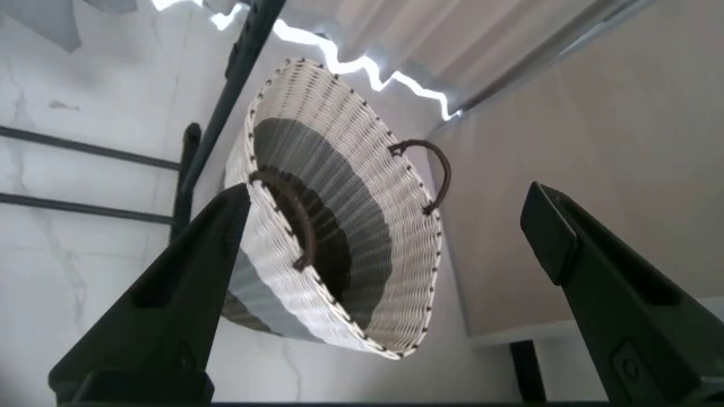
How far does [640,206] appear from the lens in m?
0.931

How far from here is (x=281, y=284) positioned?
22.62 inches

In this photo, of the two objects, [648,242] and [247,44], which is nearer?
[247,44]

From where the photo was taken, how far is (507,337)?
1165mm

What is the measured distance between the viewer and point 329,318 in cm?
53.2

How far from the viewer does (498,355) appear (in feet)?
4.336

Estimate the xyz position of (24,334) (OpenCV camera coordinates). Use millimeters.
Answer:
(-597, 234, 649)

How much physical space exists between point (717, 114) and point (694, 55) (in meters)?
0.168

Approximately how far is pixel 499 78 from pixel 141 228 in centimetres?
136.6

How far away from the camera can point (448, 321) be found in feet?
4.118

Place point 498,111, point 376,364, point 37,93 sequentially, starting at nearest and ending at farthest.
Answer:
point 37,93 → point 376,364 → point 498,111

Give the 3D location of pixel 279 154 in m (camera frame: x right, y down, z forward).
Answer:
(-0.181, -0.117, 0.856)

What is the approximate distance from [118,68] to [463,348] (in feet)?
4.362

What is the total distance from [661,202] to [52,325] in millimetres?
1368

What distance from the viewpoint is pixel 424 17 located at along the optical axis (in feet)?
4.164

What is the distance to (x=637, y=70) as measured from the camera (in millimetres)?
986

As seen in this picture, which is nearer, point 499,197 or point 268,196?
point 268,196

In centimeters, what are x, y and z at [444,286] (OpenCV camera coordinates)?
(31.0, 29.6, 130.7)

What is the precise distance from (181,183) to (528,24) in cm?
125.0

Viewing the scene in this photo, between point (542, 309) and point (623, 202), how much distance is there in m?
0.379

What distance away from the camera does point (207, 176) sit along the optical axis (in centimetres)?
94.4

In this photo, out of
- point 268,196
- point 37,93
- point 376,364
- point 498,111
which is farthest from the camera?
point 498,111

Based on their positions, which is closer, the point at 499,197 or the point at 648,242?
the point at 648,242
